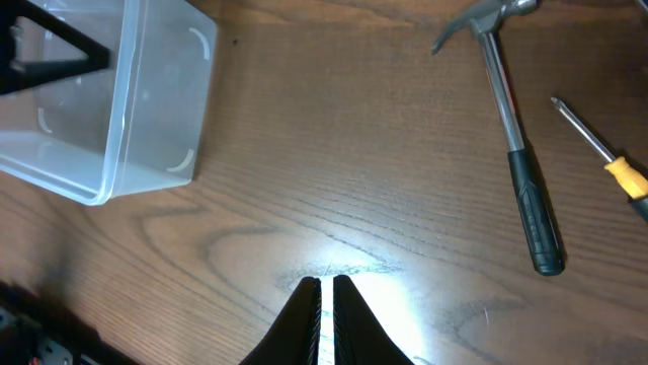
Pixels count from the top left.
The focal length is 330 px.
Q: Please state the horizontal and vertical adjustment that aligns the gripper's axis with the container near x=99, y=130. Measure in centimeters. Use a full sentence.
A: Aligning the claw with the container near x=99, y=130 in the gripper frame takes 26.5 centimeters left and 3.5 centimeters down.
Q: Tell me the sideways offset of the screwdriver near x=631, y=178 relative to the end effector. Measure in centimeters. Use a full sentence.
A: The horizontal offset in the image from the tool tip to the screwdriver near x=631, y=178 is 17.7 centimeters right.
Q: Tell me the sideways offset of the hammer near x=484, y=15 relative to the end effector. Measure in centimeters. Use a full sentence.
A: The horizontal offset in the image from the tool tip to the hammer near x=484, y=15 is 10.6 centimeters right.
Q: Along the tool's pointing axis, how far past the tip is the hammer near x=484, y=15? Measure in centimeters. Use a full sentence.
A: Moving straight along its axis, the tool tip reaches the level of the hammer near x=484, y=15 after 16.8 centimeters.
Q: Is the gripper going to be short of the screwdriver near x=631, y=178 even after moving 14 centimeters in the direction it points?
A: Nope
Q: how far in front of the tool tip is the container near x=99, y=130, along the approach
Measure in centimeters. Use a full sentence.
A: The gripper's remaining advance to be level with the container near x=99, y=130 is 30.3 centimeters.
